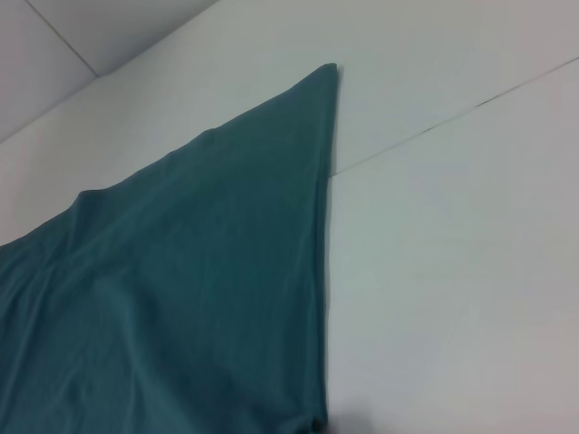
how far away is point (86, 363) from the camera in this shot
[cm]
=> 51.2
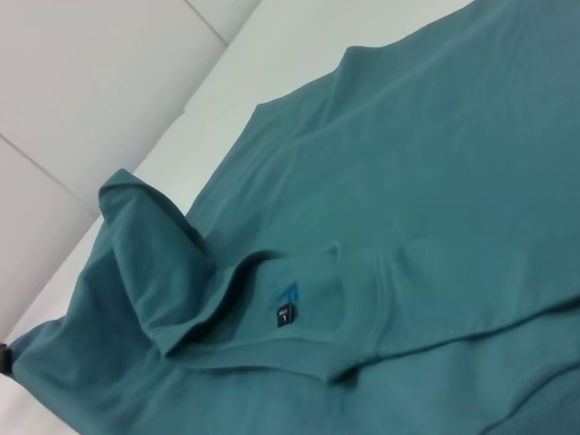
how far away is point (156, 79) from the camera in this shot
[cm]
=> 110.5
